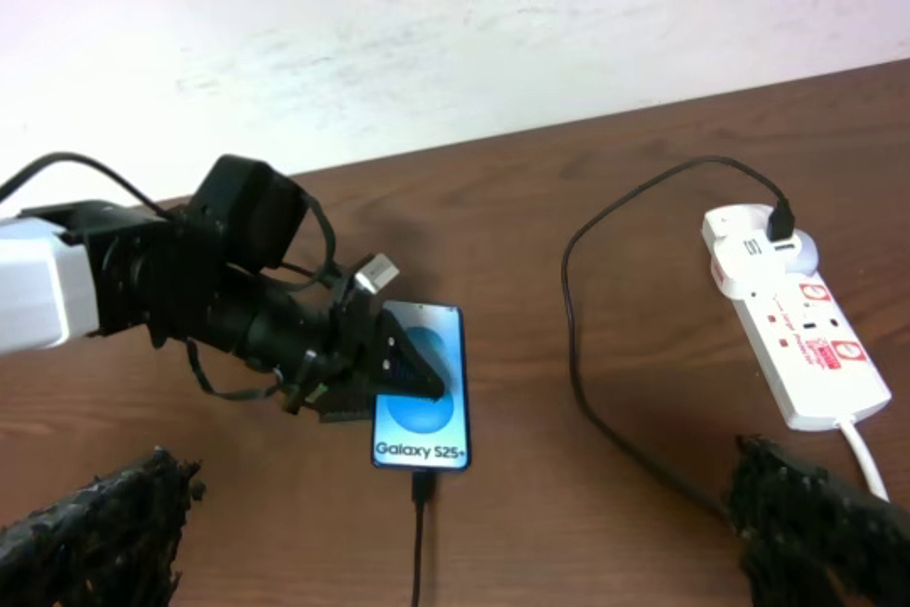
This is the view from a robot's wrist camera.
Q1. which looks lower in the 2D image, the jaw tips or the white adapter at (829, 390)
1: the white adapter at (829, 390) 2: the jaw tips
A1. 2

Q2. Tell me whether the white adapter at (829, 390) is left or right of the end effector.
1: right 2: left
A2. 1

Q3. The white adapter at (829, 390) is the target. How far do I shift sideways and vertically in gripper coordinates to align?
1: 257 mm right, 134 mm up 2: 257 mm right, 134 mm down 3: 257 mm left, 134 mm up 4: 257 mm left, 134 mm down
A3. 2

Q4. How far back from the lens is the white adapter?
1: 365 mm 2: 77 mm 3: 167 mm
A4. 1

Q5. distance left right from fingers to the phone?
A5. 20 mm left

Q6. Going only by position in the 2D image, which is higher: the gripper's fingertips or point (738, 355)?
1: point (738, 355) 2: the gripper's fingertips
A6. 1

